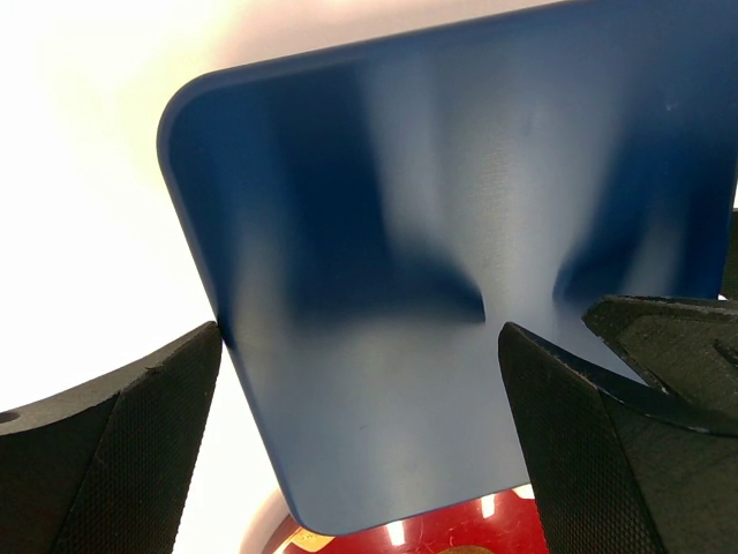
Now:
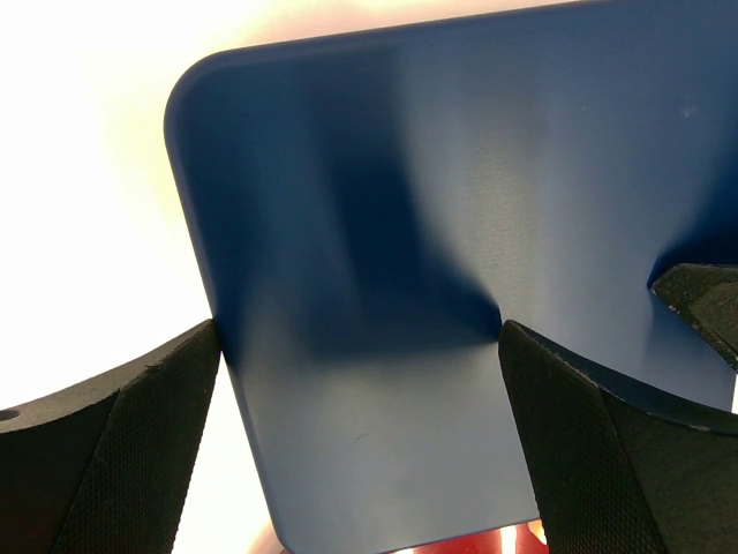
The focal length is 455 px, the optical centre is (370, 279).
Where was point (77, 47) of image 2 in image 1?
[50, 58]
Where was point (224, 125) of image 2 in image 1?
[217, 149]
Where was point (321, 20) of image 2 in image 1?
[297, 22]
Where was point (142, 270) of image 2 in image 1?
[133, 275]
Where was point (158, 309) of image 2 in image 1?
[152, 311]
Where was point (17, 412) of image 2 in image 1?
on the gripper
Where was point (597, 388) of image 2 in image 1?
on the gripper
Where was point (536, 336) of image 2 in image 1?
on the gripper
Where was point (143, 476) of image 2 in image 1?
on the gripper
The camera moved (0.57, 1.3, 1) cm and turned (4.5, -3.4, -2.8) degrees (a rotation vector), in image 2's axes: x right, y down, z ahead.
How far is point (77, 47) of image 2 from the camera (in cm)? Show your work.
In image 1: (50, 58)
Lens distortion: small
Without the rotation = (50, 58) rotated by (-4.5, 3.4, 2.8) degrees = (108, 94)
Shift in y = 94 − 47 = 47 px
Pixels from centre = 94 − 279 = -185 px
Depth = (focal length × move down − pixels from centre × move ahead) ÷ shift = (455 × 1.3 − (-185) × 1) ÷ 47 = (591.5 − (-185)) ÷ 47 = 776.5 ÷ 47 = 16.5 cm
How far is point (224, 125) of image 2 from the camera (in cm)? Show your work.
In image 1: (217, 149)
Lens distortion: small
Without the rotation = (217, 149) rotated by (-4.5, 3.4, 2.8) degrees = (255, 182)
Shift in y = 182 − 125 = 57 px
Pixels from centre = 182 − 279 = -97 px
Depth = (focal length × move down − pixels from centre × move ahead) ÷ shift = (455 × 1.3 − (-97) × 1) ÷ 57 = (591.5 − (-97)) ÷ 57 = 688.5 ÷ 57 = 12.1 cm
